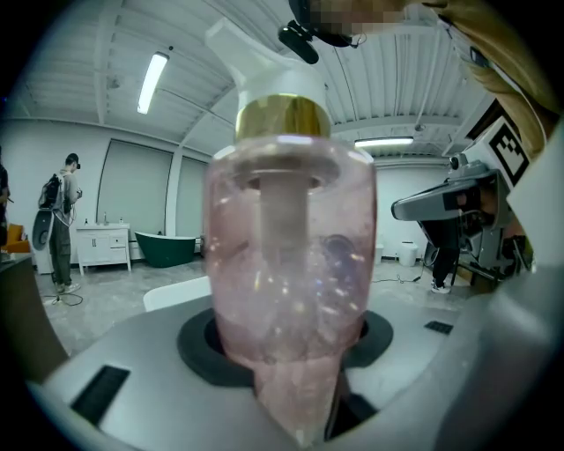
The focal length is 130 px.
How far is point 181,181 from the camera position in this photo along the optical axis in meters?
2.68

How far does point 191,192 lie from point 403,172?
5554mm

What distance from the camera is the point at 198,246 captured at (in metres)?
2.98

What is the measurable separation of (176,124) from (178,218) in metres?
2.10

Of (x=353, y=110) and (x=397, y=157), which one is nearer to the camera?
(x=353, y=110)

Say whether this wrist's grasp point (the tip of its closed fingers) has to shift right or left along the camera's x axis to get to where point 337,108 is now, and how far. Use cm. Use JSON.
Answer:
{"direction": "right", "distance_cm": 91.8}

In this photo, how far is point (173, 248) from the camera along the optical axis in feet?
6.81

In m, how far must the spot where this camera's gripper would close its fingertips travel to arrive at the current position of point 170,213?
3.50

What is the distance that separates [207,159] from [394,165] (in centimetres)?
494.9

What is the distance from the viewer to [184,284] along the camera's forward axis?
57.9cm

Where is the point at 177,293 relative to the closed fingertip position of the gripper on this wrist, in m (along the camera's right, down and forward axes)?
(-0.509, 0.276, 0.377)

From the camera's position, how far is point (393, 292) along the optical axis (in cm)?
139.3

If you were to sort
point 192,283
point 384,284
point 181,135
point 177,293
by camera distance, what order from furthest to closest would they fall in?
1. point 181,135
2. point 384,284
3. point 192,283
4. point 177,293

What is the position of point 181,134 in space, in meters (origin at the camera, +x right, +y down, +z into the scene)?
(-2.285, -2.023, 2.209)

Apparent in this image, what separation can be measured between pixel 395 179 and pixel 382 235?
1.57 metres

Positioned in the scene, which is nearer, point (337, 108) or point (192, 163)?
point (337, 108)

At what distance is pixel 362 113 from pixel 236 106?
2188 mm

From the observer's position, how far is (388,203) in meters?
2.98

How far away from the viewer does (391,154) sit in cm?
280.9

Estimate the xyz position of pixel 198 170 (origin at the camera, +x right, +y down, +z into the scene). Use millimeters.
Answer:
(-2247, -1424, 3027)

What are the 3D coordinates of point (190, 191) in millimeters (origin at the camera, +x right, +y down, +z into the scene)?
(-2350, -826, 2915)

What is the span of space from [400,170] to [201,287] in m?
4.51

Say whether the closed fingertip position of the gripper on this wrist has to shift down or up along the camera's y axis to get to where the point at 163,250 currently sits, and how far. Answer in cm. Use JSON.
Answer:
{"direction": "down", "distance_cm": 42.8}

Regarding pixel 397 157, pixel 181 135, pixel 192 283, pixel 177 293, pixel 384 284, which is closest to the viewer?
pixel 177 293

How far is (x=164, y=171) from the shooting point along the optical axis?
231.2 centimetres

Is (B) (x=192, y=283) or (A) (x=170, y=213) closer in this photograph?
(B) (x=192, y=283)

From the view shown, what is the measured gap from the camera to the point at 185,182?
9.106 feet
